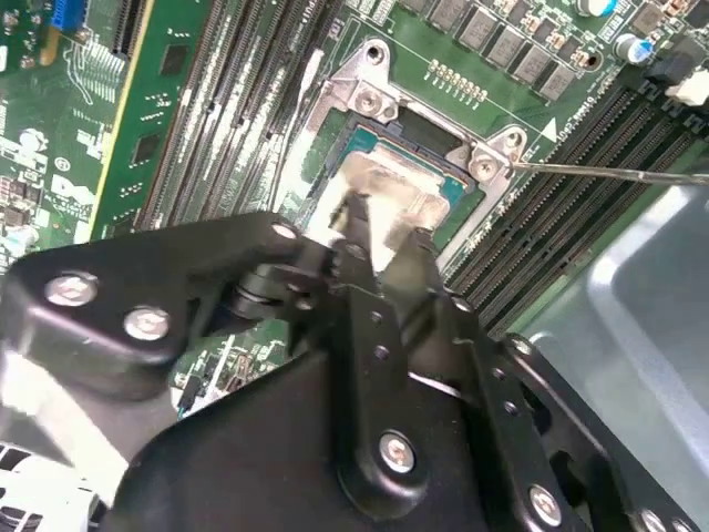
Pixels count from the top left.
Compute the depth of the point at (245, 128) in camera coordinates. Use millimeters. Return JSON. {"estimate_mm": 151}
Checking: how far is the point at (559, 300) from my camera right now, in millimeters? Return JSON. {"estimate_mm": 189}
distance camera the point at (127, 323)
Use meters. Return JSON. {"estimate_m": 0.063}
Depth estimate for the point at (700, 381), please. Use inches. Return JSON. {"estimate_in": 5.1}
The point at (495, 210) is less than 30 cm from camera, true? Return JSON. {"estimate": true}
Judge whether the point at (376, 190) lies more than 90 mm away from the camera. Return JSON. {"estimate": true}
